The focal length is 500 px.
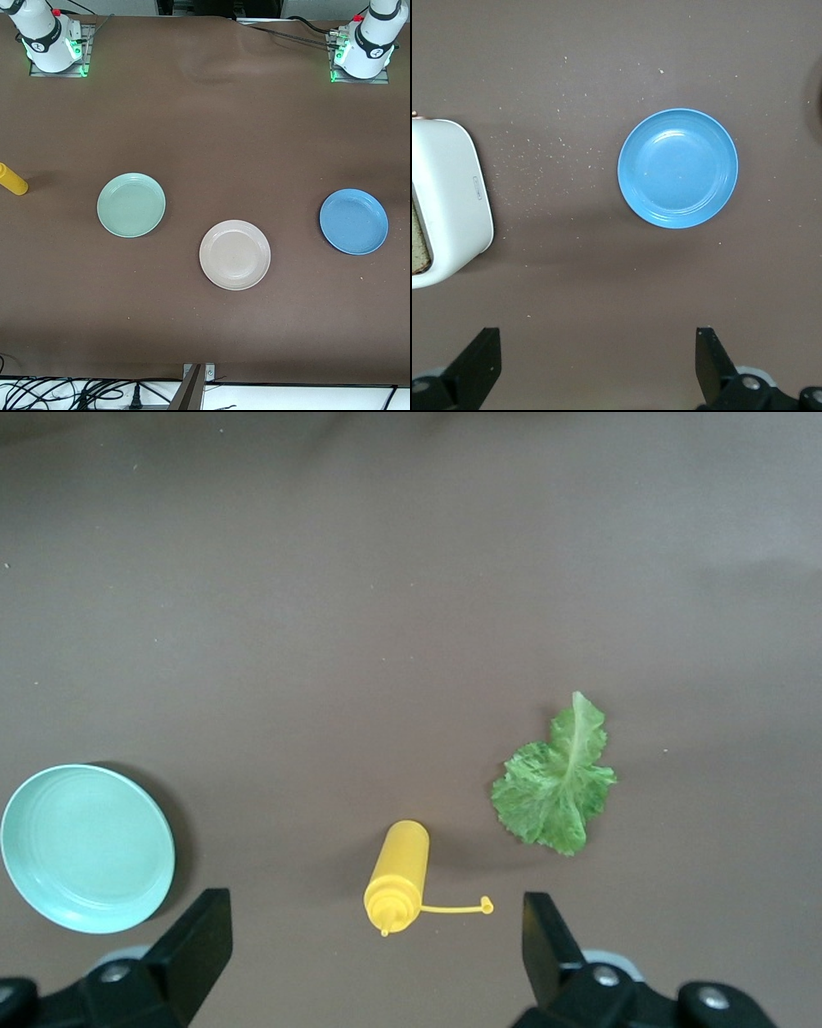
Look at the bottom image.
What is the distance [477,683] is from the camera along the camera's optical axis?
51.2 cm

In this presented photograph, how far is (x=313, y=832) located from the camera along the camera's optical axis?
0.549 m

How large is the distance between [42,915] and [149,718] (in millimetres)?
287

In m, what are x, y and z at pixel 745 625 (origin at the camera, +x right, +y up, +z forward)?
(0.326, 0.095, 0.485)

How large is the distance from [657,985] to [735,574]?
1.465ft

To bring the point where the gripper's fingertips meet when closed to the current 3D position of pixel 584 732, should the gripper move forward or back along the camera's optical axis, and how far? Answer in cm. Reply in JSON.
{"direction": "forward", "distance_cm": 32.4}

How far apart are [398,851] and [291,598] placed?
276 mm

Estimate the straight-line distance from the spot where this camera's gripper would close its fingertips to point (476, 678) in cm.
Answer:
37.0

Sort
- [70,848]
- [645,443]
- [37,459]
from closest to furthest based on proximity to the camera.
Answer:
[645,443] < [37,459] < [70,848]

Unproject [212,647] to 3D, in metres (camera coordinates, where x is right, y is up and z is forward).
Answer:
(-0.213, 0.079, 0.523)

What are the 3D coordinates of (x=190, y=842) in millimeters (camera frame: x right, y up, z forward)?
(-254, -137, 561)

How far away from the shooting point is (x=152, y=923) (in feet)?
1.905

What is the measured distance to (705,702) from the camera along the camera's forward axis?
500 millimetres

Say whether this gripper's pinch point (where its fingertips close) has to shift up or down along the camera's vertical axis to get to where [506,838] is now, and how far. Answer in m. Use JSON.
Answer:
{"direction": "down", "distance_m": 0.066}

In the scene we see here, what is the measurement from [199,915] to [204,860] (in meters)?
0.482

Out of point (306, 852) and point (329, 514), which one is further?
point (306, 852)

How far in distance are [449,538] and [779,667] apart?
0.351 metres

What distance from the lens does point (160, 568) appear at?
1.685ft

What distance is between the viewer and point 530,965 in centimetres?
13.9

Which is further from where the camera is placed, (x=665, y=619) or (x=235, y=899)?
(x=235, y=899)

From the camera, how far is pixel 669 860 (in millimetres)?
528

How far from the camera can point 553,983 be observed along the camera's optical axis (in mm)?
115

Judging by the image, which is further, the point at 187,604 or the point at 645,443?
the point at 187,604

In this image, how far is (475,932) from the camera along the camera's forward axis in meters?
0.556

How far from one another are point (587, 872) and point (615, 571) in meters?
0.318

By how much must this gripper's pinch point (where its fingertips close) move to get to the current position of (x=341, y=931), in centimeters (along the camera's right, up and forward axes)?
(-7.2, -17.9, 40.2)

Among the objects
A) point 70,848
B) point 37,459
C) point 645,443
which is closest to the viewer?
point 645,443
